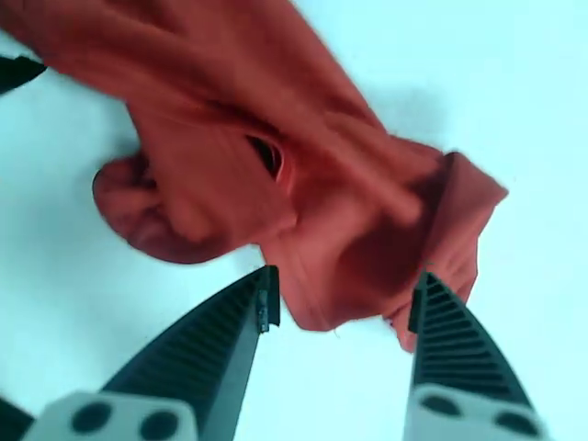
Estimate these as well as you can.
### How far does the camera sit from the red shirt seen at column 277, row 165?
22.6 centimetres

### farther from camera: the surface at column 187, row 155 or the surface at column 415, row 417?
The surface at column 187, row 155

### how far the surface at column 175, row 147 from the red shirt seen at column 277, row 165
5.4 centimetres

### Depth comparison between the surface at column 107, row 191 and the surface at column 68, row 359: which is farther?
The surface at column 68, row 359

